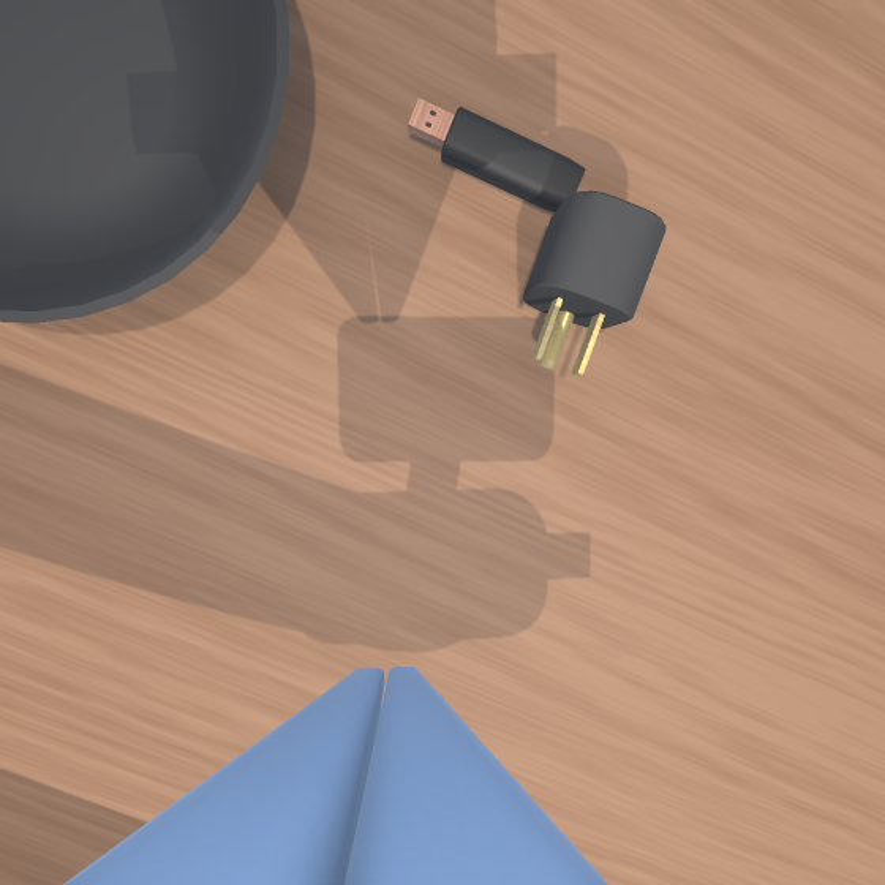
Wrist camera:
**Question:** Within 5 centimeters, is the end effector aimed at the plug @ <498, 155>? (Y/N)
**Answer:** N

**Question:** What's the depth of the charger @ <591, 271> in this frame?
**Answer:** 13.2 centimeters

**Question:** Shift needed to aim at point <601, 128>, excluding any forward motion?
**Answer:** right 6.1 centimeters, up 13.2 centimeters

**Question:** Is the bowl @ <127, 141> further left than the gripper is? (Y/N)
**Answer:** Y

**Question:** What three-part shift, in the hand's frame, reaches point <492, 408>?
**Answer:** right 2.7 centimeters, up 4.4 centimeters, forward 8.7 centimeters

